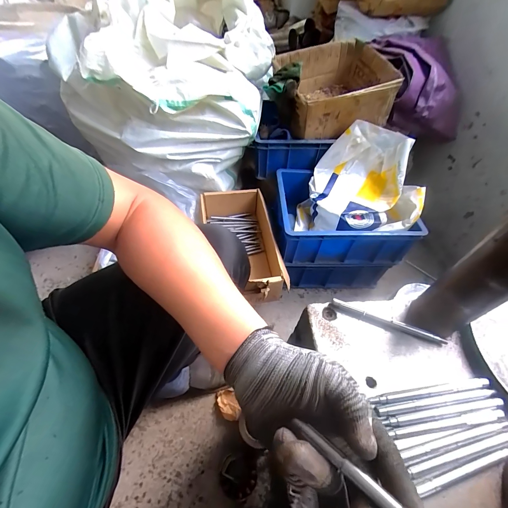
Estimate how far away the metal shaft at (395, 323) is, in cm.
39.8
